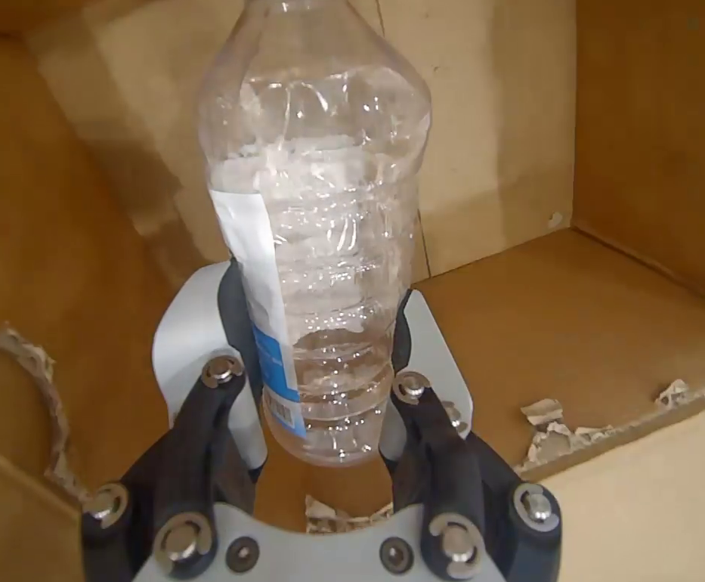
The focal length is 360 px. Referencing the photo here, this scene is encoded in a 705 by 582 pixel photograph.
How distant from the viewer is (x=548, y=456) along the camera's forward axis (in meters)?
0.15

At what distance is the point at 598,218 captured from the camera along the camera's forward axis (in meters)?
0.26

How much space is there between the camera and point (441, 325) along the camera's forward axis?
0.23 m

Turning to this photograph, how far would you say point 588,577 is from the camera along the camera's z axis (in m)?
0.16

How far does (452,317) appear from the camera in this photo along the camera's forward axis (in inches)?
9.12

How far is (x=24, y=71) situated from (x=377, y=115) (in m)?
0.19

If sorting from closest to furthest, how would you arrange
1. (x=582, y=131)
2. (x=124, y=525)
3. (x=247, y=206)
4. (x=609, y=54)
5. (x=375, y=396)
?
(x=124, y=525) < (x=247, y=206) < (x=375, y=396) < (x=609, y=54) < (x=582, y=131)

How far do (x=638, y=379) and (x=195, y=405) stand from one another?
18.1 centimetres

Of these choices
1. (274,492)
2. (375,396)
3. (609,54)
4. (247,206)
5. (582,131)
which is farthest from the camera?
(582,131)

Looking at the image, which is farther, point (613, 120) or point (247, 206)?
point (613, 120)

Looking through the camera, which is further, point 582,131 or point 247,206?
point 582,131

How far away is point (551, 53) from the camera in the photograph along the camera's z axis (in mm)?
226

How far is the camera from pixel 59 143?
169mm

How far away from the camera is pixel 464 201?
0.26m

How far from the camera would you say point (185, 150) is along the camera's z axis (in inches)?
7.96

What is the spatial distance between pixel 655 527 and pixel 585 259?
0.506 ft

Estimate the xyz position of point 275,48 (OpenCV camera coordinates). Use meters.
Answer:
(-0.017, -0.054, 0.079)

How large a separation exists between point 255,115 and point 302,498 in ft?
0.54

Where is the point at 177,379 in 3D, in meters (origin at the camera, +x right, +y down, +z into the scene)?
(-0.045, 0.023, 0.089)

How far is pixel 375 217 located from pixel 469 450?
5.8cm

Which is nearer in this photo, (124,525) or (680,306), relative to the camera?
(124,525)

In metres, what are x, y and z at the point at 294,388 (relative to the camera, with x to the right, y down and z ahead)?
(-0.019, 0.032, 0.116)
